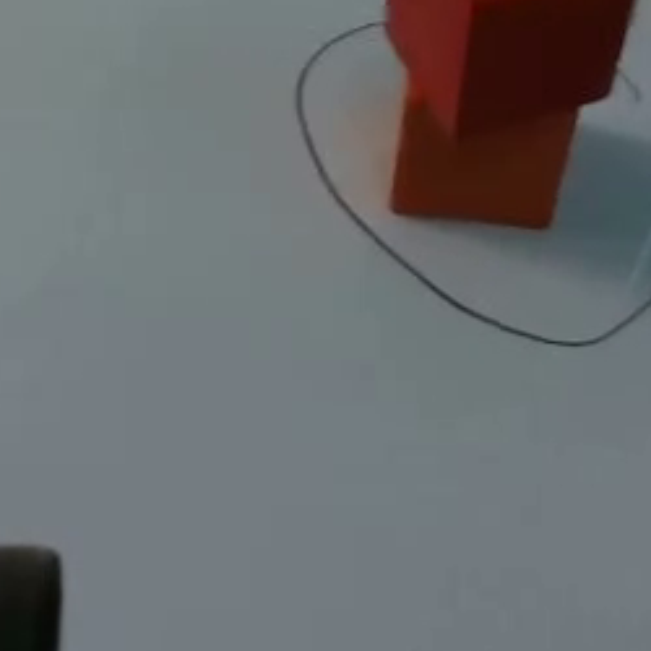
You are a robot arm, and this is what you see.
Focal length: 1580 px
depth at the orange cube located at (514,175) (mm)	467
